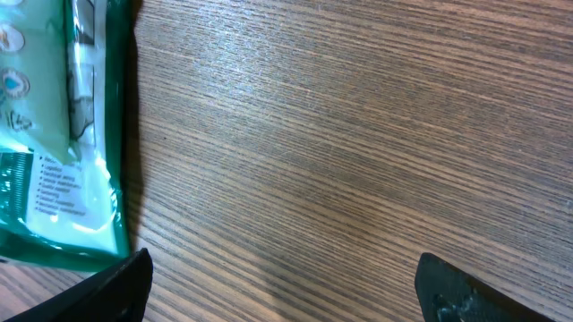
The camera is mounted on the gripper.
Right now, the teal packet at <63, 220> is 13.8 cm from the gripper tips.
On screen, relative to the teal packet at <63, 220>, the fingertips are lower.
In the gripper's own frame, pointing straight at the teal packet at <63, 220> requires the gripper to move down.
